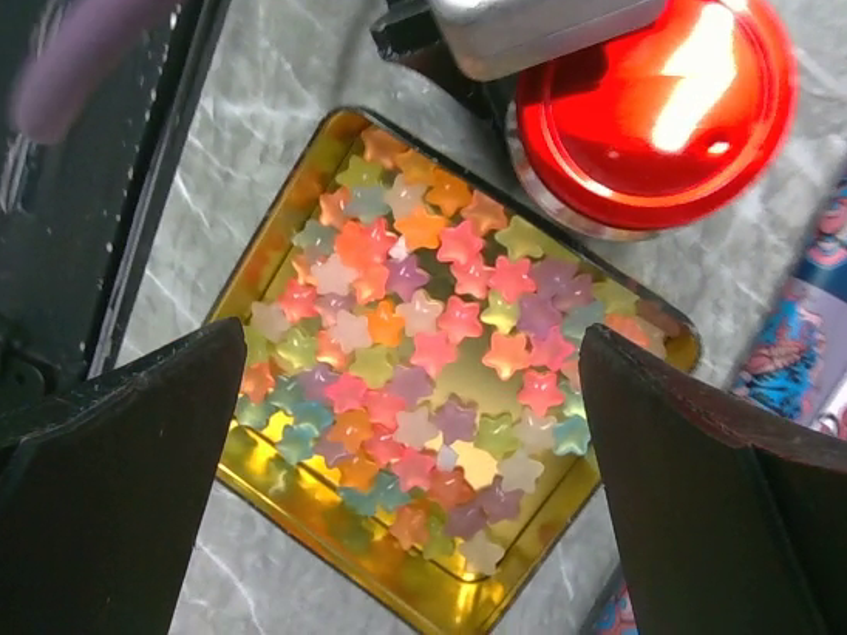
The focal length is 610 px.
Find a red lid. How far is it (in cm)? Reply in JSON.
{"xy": [653, 124], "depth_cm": 13.9}
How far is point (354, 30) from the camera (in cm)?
28.6
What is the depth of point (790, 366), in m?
0.247
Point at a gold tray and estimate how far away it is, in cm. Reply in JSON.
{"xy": [442, 592], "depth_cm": 27.5}
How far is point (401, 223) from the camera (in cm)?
28.2
